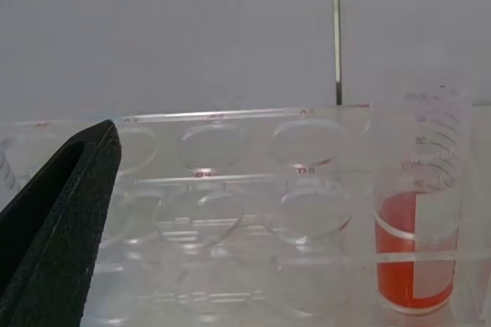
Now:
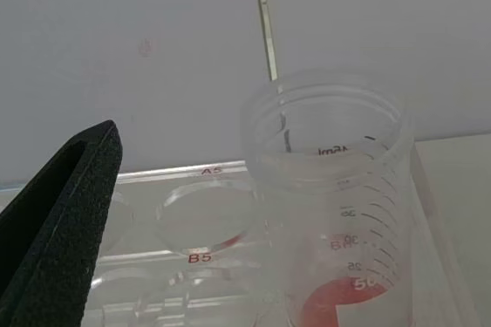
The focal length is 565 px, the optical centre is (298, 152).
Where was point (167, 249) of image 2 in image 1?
[276, 167]
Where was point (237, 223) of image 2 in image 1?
[331, 150]
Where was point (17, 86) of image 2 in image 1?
[152, 30]
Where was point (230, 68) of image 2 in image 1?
[329, 24]
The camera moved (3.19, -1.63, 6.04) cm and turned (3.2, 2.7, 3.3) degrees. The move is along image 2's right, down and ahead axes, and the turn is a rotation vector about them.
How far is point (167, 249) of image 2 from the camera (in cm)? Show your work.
Same point in image 1: (276, 167)
Lens distortion: small
Corrected for the turn = (276, 167) rotated by (-3.2, -2.7, -3.3) degrees = (251, 201)
Parallax in x = 251 - 167 = 84 px
Pixels from centre = 251 - 298 = -47 px
Depth = (focal length * move right - pixels from centre * move ahead) / parallax = (565 * 3.19 - (-47) * 6.04) / 84 = (1802.35 - (-283.88)) / 84 = 2086.23 / 84 = 24.8 cm
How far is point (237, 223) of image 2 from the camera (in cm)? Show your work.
Same point in image 1: (331, 150)
Lens distortion: small
Corrected for the turn = (331, 150) rotated by (-3.2, -2.7, -3.3) degrees = (305, 180)
Parallax in x = 305 - 237 = 68 px
Pixels from centre = 305 - 298 = 7 px
Depth = (focal length * move right - pixels from centre * move ahead) / parallax = (565 * 3.19 - 7 * 6.04) / 68 = (1802.35 - 42.28) / 68 = 1760.07 / 68 = 25.9 cm
